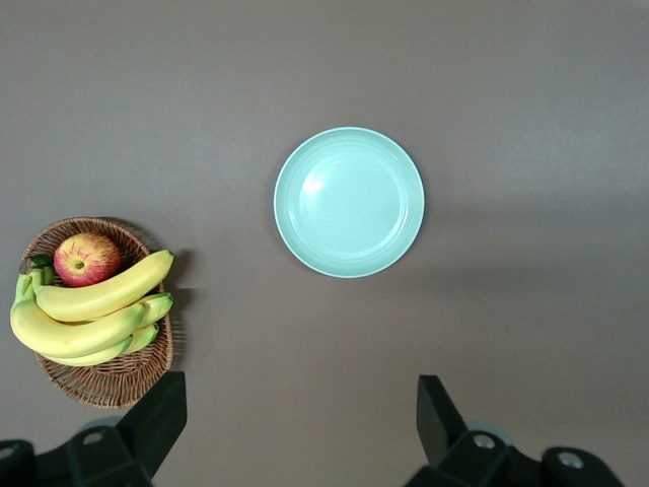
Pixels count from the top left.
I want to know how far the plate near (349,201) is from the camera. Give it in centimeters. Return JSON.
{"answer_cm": 53.8}

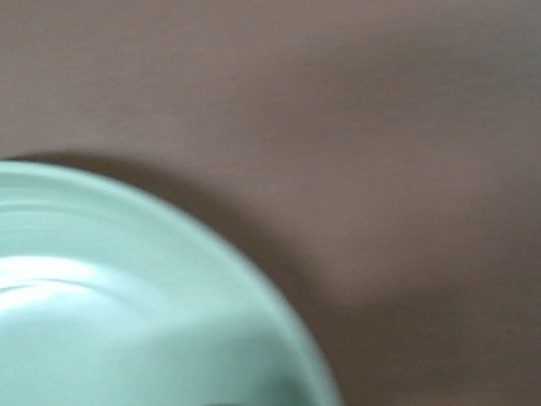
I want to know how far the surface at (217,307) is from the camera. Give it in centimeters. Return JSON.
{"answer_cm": 18.5}

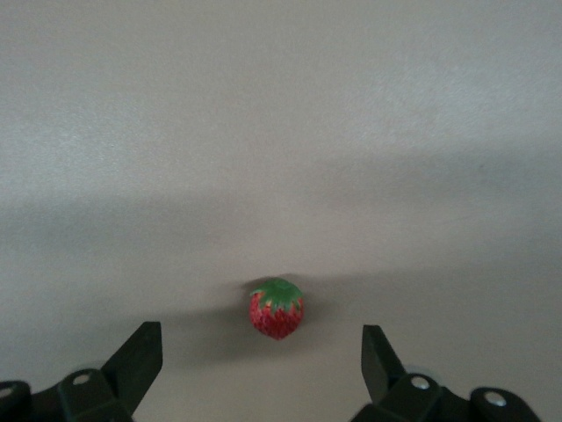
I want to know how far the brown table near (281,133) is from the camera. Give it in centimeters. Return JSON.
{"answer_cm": 19.6}

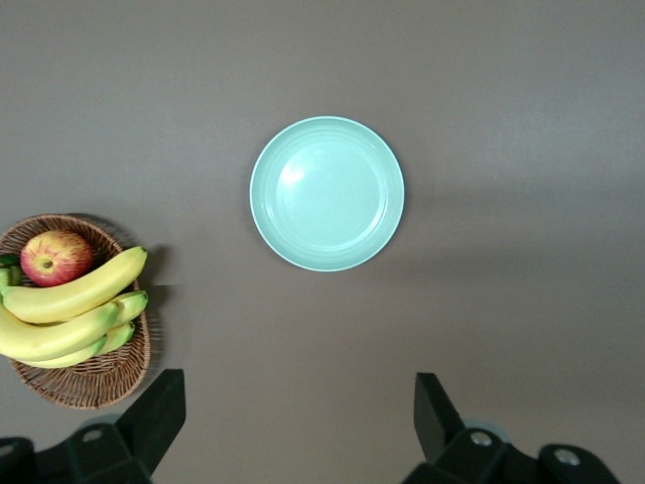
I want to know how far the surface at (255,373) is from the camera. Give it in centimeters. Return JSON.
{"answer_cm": 57.3}

